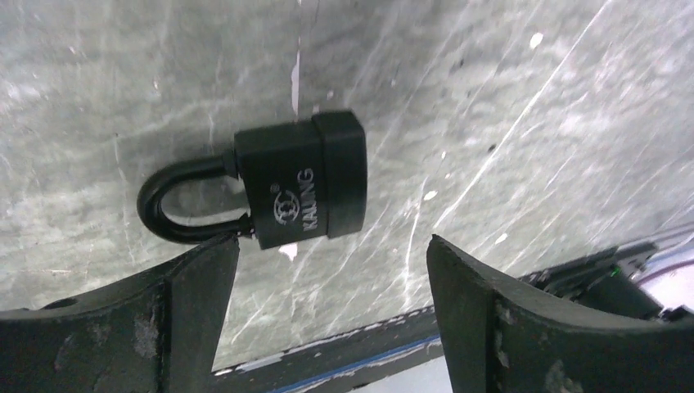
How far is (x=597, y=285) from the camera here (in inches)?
15.76

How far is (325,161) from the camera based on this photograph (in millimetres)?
133

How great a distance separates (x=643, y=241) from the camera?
0.431 metres

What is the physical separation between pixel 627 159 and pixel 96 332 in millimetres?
349

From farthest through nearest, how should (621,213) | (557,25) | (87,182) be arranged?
1. (621,213)
2. (557,25)
3. (87,182)

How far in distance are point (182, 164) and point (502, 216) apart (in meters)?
0.220

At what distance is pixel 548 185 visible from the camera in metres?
0.258

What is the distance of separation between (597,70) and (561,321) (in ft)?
0.637

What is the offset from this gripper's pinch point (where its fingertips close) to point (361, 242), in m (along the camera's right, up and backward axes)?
(0.015, -0.009, -0.067)

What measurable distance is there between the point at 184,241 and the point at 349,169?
7.6 centimetres

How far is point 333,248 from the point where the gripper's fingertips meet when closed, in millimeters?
62

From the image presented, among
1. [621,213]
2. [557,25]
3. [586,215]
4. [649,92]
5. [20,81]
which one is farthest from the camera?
[621,213]

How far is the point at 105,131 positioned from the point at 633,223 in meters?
0.473

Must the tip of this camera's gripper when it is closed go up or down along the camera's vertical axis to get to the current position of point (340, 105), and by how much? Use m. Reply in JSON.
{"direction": "up", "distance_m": 0.057}

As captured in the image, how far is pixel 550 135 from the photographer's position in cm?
22.0

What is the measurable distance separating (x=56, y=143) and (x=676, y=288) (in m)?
0.829

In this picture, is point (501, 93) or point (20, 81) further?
point (501, 93)

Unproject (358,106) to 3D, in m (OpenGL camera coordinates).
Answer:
(0.005, 0.040, -0.154)

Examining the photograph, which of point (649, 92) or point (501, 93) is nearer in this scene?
point (501, 93)

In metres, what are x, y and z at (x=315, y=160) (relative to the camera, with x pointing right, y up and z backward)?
(-0.011, 0.014, -0.131)

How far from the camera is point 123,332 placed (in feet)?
0.238

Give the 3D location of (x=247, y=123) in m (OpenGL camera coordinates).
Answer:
(-0.039, 0.030, -0.139)

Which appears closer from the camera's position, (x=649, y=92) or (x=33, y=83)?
(x=33, y=83)

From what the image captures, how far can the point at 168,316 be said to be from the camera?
9.1 centimetres

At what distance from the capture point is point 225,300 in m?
0.133

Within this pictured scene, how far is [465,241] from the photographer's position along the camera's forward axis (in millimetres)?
264

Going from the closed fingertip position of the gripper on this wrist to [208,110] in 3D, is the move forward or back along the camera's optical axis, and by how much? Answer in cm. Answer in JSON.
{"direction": "back", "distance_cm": 1.9}
